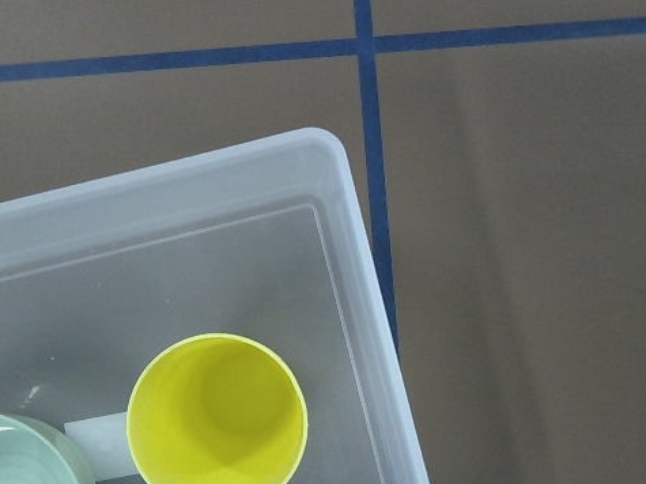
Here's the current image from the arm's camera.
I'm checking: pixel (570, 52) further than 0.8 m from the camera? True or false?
False

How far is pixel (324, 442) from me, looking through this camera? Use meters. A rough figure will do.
0.34 m

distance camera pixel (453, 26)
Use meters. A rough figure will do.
0.36 m

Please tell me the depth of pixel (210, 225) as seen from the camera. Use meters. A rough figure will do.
0.35 m

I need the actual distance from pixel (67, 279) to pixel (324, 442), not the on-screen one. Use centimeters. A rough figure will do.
17 cm

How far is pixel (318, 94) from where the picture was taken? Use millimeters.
362 mm

